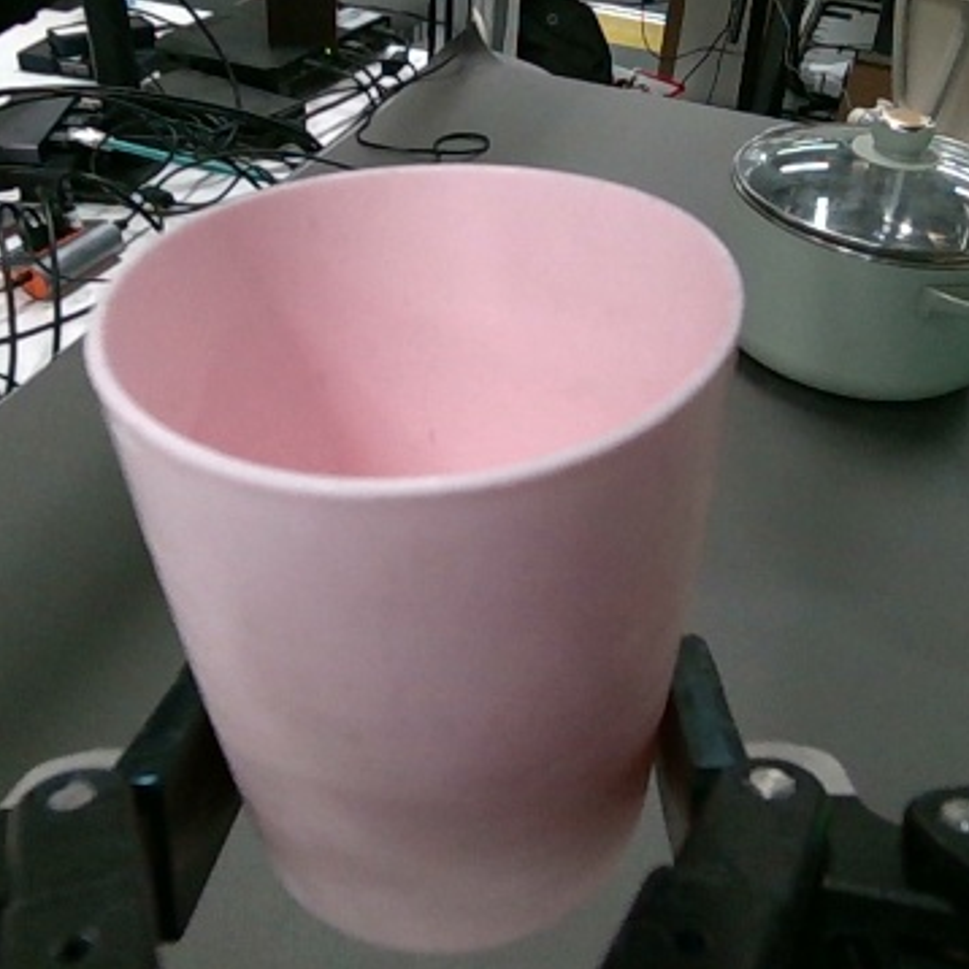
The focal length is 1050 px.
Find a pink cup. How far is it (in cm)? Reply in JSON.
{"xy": [412, 399], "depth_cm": 15.5}
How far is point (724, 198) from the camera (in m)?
1.086
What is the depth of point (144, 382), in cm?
12.0
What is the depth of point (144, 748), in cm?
12.6
